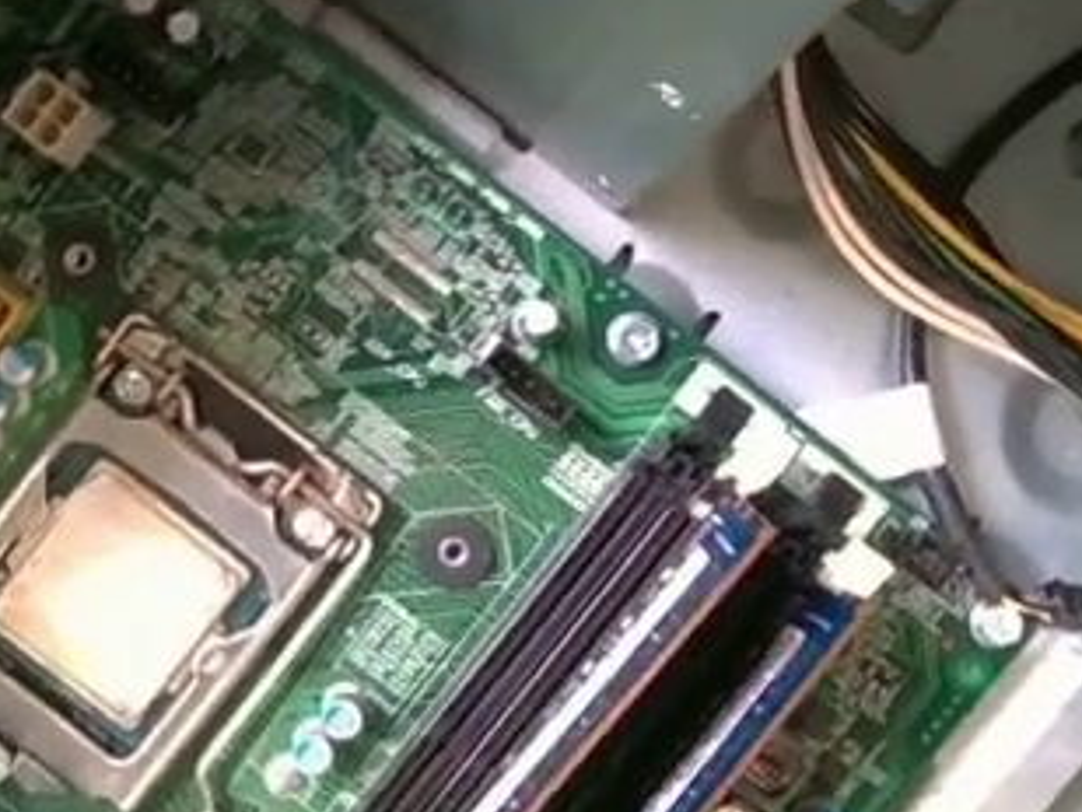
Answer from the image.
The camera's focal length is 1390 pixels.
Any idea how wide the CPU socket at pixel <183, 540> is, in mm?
50 mm
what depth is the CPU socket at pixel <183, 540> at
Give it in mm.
215 mm
